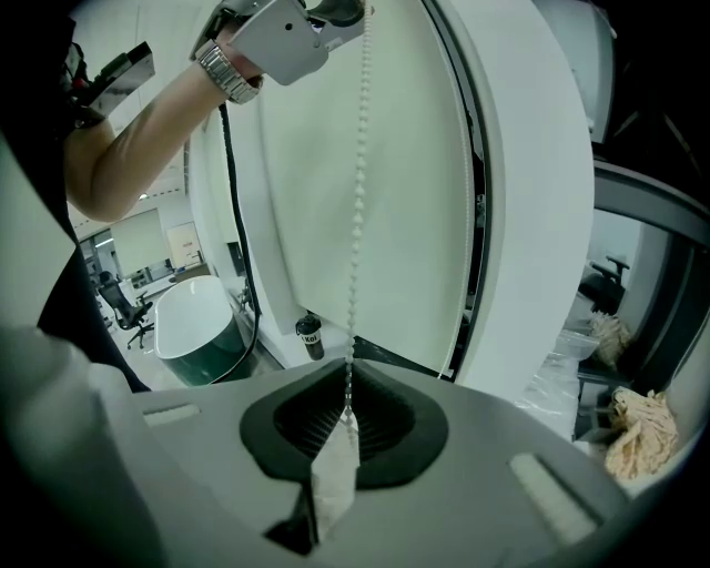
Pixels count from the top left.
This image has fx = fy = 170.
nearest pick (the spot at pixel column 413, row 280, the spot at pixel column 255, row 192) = spot at pixel column 413, row 280
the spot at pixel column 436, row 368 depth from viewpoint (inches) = 15.9
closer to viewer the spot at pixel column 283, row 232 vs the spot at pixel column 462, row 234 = spot at pixel column 462, row 234
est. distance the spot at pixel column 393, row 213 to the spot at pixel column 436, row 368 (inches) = 16.6
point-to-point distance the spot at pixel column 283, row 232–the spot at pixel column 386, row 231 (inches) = 18.1
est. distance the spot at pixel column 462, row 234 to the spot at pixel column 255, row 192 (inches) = 27.6
